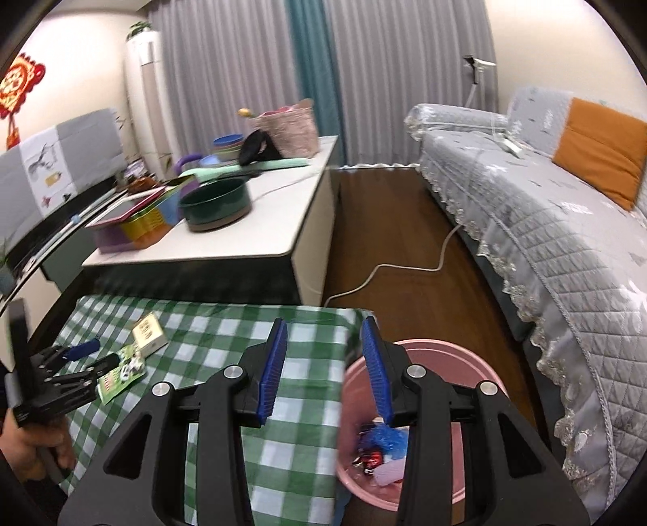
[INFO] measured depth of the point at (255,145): 656 millimetres
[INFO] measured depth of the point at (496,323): 619 millimetres
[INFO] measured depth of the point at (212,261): 344 millimetres
